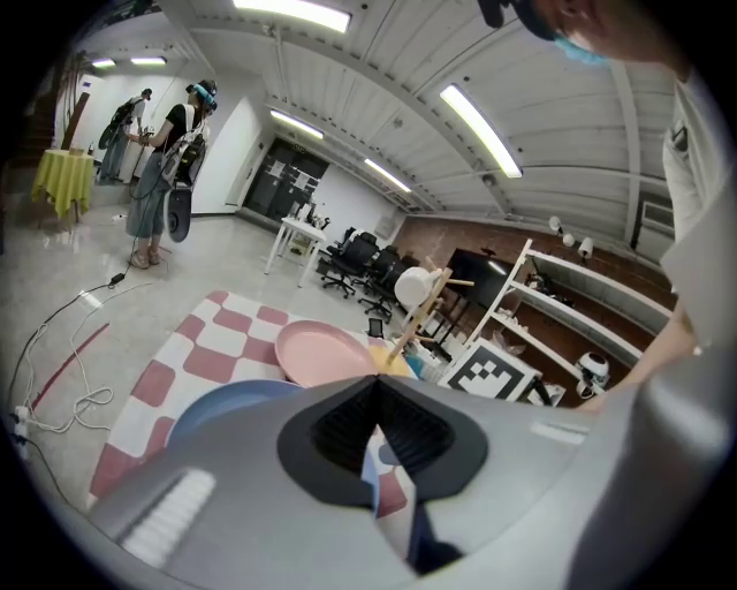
1. how far apart the surface at (328, 347) and the surface at (524, 271)
A) 5.0 m B) 2.8 m C) 1.6 m D) 8.9 m
B
2. In the actual world, the surface at (451, 220) is how far from the surface at (410, 218)?
A) 1.8 m B) 3.1 m
A
3. Measure how much further back the surface at (410, 218) is relative to the surface at (524, 271).
A) 10.1 m B) 5.7 m C) 3.2 m
C
4. How far is the surface at (347, 157) away from the surface at (377, 219)?
A) 0.9 m B) 2.0 m C) 1.3 m
B
5. Estimate the camera's range to the surface at (347, 157).
A) 0.4 m B) 0.8 m C) 3.5 m D) 1.6 m
C
6. please estimate depth for the surface at (377, 219)
A) 19.3 m B) 9.9 m C) 37.5 m D) 5.1 m
D
7. Which sits further from the lens, the surface at (328, 347) or the surface at (498, 193)?
A) the surface at (498, 193) B) the surface at (328, 347)
A
